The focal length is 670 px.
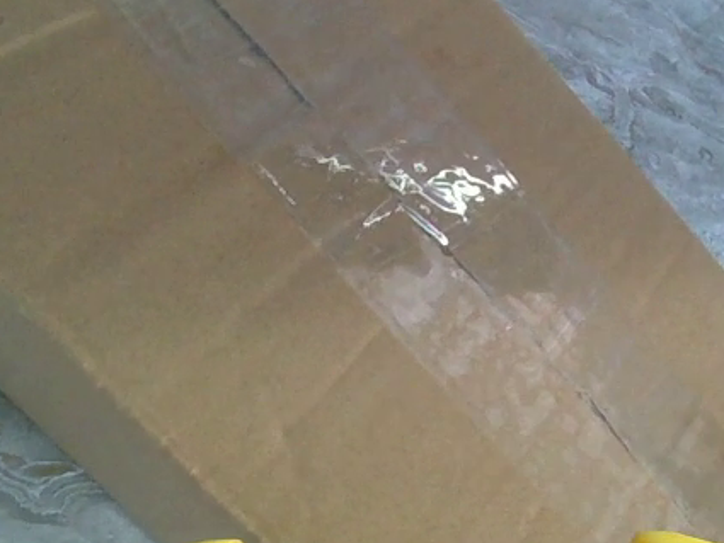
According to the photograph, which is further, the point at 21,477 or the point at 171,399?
the point at 21,477

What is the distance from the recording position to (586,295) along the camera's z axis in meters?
0.15

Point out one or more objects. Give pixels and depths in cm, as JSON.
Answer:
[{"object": "box", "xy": [382, 252], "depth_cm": 13.4}]

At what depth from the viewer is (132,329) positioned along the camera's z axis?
11.2cm

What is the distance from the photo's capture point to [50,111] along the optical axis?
0.397 feet

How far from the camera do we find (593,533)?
13.1 centimetres

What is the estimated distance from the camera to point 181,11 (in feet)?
0.45

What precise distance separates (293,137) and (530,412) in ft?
0.24

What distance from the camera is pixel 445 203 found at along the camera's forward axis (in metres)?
0.14

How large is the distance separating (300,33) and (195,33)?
0.86 inches

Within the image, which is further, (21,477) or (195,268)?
(21,477)

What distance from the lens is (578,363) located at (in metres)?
0.14

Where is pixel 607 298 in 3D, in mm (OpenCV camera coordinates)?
(58, 6, 153)

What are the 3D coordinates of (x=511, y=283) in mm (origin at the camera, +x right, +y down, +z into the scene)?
(33, 3, 143)

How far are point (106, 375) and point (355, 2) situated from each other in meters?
0.10

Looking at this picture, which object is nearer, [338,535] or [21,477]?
[338,535]

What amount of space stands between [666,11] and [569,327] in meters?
0.49

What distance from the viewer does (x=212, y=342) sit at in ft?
0.38
